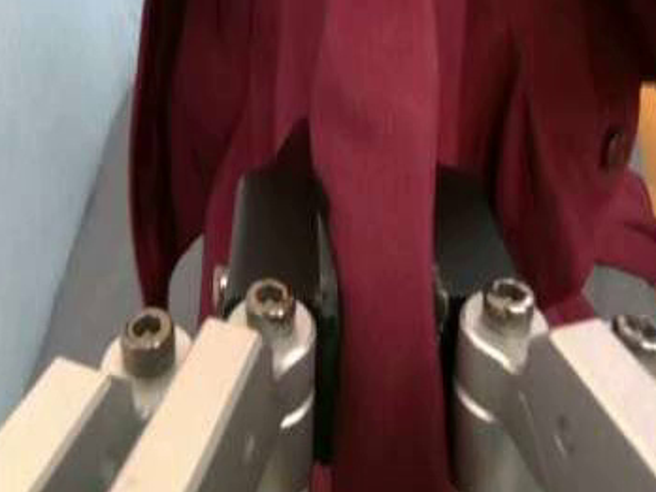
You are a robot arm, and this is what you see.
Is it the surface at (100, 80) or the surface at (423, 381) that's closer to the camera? surface at (423, 381)
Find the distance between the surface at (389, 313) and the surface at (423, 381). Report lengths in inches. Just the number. 0.4
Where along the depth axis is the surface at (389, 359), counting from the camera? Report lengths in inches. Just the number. 4.0
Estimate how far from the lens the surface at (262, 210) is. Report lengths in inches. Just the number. 4.5
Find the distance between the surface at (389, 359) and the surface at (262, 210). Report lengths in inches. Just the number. 1.2
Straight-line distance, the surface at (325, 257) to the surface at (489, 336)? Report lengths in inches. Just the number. 1.1
